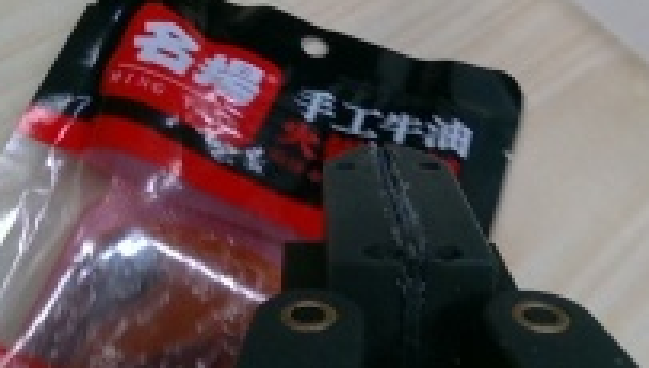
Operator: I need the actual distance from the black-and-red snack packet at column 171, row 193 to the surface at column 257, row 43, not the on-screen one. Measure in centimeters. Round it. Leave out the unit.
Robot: 5
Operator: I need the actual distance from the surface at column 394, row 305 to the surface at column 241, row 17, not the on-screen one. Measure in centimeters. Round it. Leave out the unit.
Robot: 14
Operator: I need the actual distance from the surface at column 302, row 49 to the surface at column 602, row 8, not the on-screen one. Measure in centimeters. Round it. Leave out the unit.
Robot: 9
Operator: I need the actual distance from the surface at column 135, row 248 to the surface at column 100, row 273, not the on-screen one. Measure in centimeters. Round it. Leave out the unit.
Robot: 1
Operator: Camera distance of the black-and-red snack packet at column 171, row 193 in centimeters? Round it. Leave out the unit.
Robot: 16
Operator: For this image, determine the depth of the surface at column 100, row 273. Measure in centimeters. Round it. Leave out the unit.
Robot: 16
